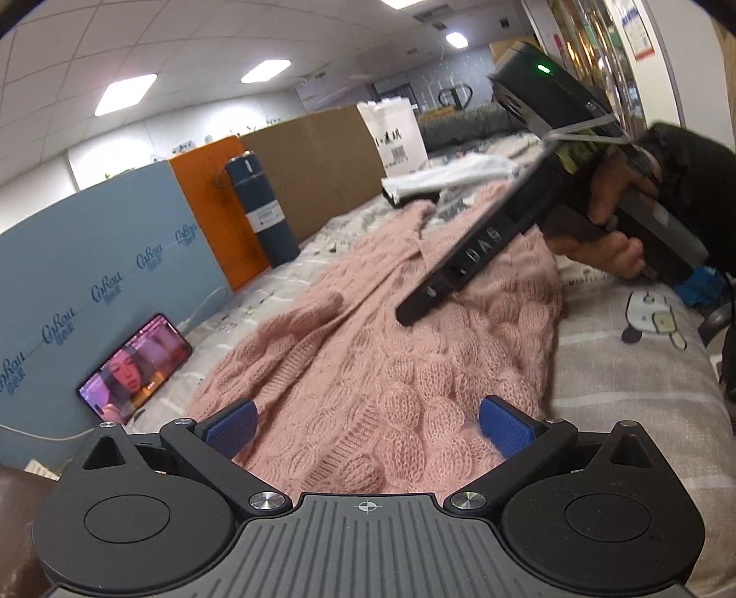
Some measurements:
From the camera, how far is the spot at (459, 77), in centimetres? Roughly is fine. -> 461 cm
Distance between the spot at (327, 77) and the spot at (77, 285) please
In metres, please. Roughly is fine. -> 6.19 m
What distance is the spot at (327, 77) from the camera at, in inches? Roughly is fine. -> 191 in
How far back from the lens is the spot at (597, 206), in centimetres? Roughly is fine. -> 15 cm
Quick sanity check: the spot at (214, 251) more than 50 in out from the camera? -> Nope
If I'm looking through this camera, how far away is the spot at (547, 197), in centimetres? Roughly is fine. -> 15 cm
